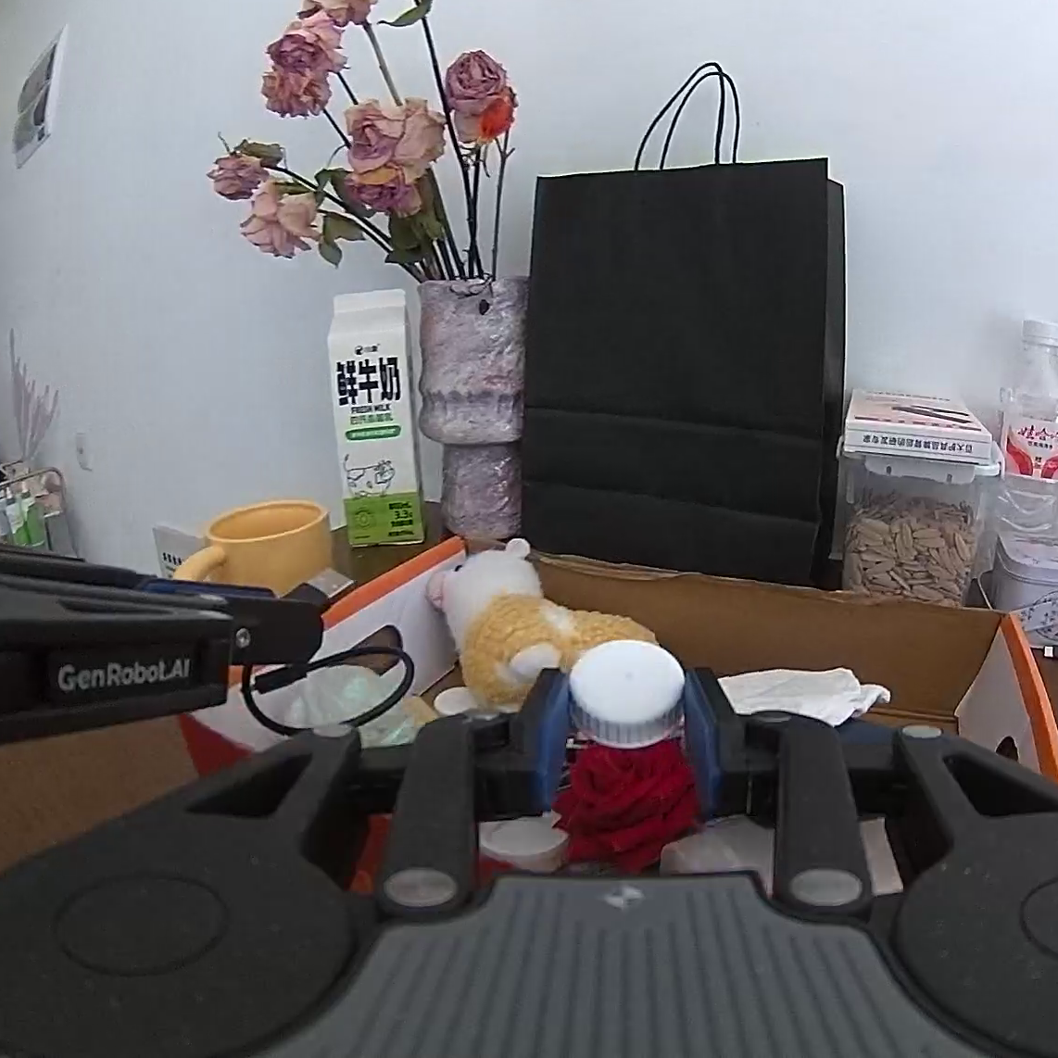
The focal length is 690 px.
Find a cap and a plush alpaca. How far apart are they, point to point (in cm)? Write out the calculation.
Cap: pixel (623, 684), depth ≈ 13.8 cm
Plush alpaca: pixel (510, 633), depth ≈ 31.8 cm
Gap in the image plane ≈ 5.7 cm
Depth gap = 31.8 - 13.8 = 18.0 cm
Total distance = √(gap in the image plane² + depth gap²) = √(5.7² + 18.0²) = 18.9 cm
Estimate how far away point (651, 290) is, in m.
0.505
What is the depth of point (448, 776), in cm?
7.6
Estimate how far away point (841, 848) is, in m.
0.063
